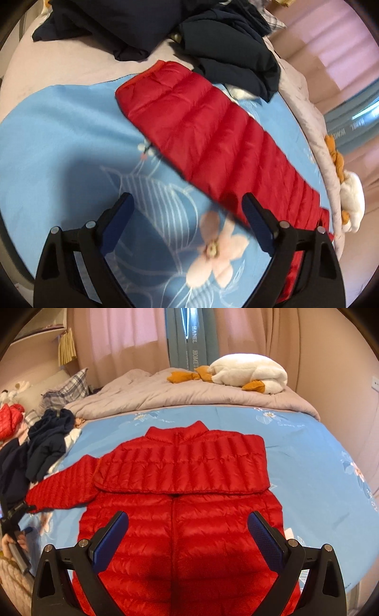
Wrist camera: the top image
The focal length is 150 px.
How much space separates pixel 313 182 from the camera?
1.179ft

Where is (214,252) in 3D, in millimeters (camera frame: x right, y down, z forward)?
(24, 96, 119)

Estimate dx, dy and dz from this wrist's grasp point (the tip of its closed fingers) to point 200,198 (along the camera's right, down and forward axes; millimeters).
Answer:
(11, 6, 5)

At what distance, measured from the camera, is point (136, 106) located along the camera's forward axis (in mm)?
124

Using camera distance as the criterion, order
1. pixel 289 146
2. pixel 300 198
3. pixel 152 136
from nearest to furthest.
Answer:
pixel 152 136 < pixel 300 198 < pixel 289 146

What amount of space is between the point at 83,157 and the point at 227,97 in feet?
0.60

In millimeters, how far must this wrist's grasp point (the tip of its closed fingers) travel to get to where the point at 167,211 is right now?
27

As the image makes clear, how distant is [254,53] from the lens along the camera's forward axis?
0.21 m

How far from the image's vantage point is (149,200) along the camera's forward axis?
0.11 meters

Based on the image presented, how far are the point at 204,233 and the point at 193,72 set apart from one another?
19.2cm

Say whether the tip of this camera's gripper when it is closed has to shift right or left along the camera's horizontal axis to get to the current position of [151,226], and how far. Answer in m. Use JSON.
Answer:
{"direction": "left", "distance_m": 0.030}

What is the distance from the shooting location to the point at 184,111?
0.14 metres

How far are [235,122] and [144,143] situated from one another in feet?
0.35

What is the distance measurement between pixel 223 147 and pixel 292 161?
0.856ft

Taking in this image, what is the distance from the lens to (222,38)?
0.655 feet

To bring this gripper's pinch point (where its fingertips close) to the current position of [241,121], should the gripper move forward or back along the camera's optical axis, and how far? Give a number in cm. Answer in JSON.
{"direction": "forward", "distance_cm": 4.4}

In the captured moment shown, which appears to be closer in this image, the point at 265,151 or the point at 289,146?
the point at 265,151

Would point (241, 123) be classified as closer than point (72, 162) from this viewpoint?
No

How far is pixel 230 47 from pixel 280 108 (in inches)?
11.99

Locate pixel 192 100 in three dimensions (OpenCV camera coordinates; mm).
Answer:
(3, -59, 149)

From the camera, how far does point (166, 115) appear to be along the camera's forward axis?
13.0 centimetres

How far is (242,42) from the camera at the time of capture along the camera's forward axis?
0.20m

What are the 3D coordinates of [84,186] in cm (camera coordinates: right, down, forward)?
(-8.0, 2.3, 8.7)

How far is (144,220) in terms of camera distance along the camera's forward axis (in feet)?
0.34

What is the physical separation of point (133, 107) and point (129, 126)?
1.9cm

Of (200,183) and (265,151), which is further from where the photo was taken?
(265,151)

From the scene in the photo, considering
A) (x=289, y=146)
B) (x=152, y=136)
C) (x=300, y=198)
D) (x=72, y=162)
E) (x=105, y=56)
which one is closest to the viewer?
(x=72, y=162)
